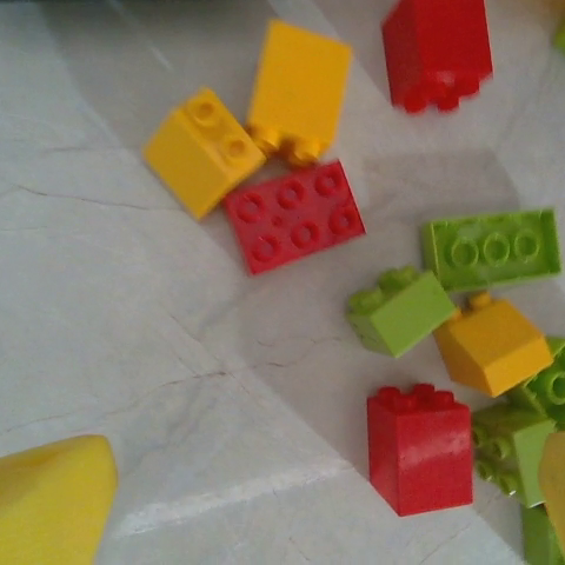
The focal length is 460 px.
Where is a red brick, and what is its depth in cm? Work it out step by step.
Location: (420, 447)
Edge pixels: (418, 384), (422, 512)
Span in pixels = sqrt((422 - 418)^2 + (512 - 384)^2) = 128 px
Actual span: about 5.0 cm
Distance = focal length * actual span / span in pixels = 460 * 5.0 / 128 = 18.0 cm
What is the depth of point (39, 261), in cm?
17.1
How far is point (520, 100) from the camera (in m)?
0.224
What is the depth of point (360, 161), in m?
0.203
